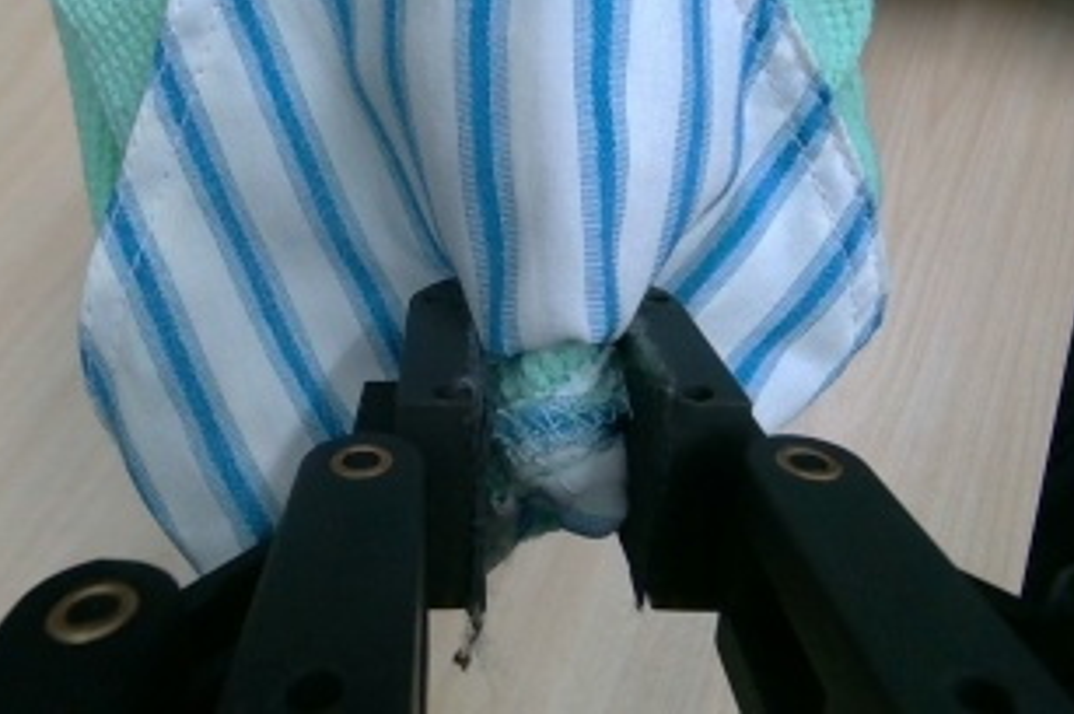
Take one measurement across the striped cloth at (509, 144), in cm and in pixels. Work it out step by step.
True size ~ 9.5 cm
Edge pixels: (94, 249), (817, 68)
Apparent size = sqrt((817 - 94)**2 + (249 - 68)**2) = 745 px
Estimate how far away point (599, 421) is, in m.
0.09
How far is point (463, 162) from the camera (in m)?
0.09
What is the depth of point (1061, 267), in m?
0.27
